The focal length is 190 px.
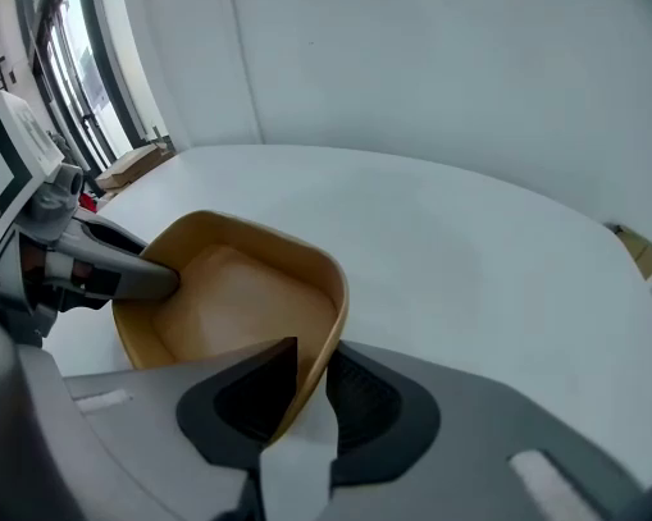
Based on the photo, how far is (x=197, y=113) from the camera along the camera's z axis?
1.292 ft

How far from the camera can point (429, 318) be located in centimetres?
14.4

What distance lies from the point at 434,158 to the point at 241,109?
1.521 feet

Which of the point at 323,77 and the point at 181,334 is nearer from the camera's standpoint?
the point at 181,334

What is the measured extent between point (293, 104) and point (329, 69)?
10.9cm

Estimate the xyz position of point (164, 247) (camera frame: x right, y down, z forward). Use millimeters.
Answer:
(-142, -9, 140)

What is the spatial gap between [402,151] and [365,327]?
0.373 meters

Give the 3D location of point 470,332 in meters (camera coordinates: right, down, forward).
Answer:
(0.116, 0.059, 0.132)

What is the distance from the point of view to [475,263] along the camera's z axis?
16.8cm

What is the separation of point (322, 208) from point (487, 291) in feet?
0.653

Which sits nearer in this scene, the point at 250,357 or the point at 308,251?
the point at 250,357

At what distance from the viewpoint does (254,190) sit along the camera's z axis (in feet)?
0.910

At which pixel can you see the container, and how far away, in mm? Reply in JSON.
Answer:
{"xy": [235, 302], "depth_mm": 142}

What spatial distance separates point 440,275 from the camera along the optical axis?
0.541 feet

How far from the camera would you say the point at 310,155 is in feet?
1.101

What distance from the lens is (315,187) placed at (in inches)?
10.40

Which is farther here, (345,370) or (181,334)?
(181,334)

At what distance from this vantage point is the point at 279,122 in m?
0.383
